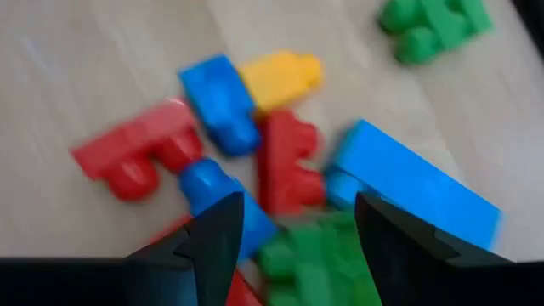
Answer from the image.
Is the red block at [157, 135] to the right of the small yellow block at [280, 76] or to the left of it, in the image?
left

Hey, quick question: would the small yellow block at [280, 76] be narrow enough for the gripper if the fingers open to 50 mm? Yes or no?
yes

Is the red block at [157, 135] more than 20 mm in width? Yes or no?
yes

How must the red block at [157, 135] translate in the camera frame (left/right, up/down, forward/back) to arrive where the small blue block at [218, 94] is? (Unit: mm)
32 to the right, 25 up, 9 forward

For grasp planning: is the width of the small blue block at [218, 94] more than 10 mm? Yes or no?
yes

Which way does the small yellow block at [280, 76] have to go in the picture to reach the red block at [157, 135]? Up or down?
down

